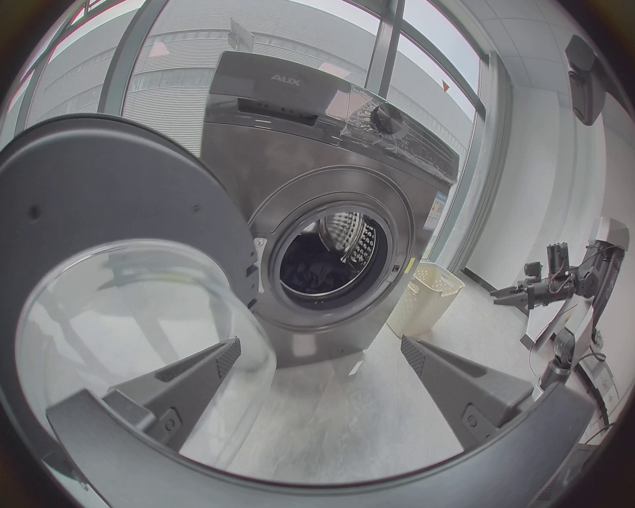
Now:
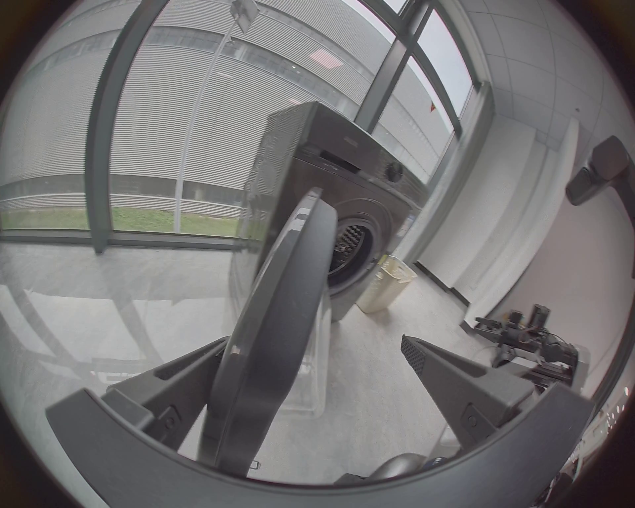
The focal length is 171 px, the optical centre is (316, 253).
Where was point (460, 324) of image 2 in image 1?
[520, 339]
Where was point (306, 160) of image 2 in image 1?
[221, 121]
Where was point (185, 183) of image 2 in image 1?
hidden
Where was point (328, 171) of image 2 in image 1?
[262, 129]
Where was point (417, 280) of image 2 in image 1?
[468, 291]
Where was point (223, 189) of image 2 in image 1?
hidden
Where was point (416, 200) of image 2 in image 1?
[442, 168]
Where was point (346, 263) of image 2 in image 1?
[361, 272]
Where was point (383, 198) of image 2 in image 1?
[380, 163]
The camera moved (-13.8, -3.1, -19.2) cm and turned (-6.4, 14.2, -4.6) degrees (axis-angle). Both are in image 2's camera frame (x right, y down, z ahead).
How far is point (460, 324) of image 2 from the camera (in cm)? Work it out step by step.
Match in image 1: (520, 339)
Lens distortion: too large to triangulate
Depth: about 155.7 cm
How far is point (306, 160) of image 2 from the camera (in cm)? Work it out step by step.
Match in image 1: (221, 121)
Lens distortion: too large to triangulate
Depth: about 32.3 cm
